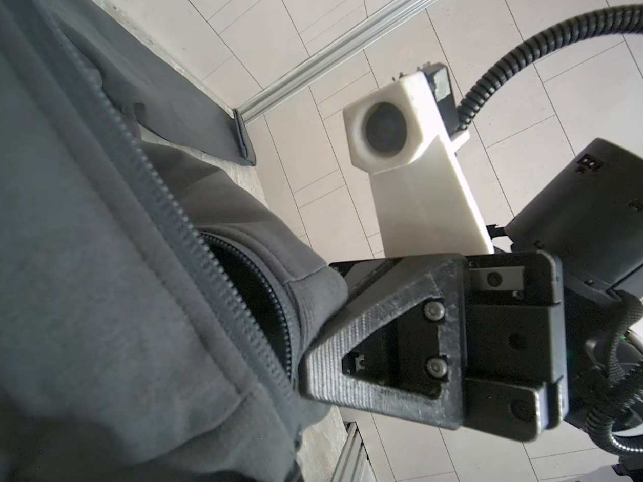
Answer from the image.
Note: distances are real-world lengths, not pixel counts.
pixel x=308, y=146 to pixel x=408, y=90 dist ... 0.712 m
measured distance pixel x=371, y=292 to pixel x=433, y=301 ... 0.027 m
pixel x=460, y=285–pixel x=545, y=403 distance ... 0.053 m
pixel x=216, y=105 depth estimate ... 0.691 m
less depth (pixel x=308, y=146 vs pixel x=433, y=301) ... pixel x=433, y=301
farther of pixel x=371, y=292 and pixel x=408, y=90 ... pixel x=408, y=90
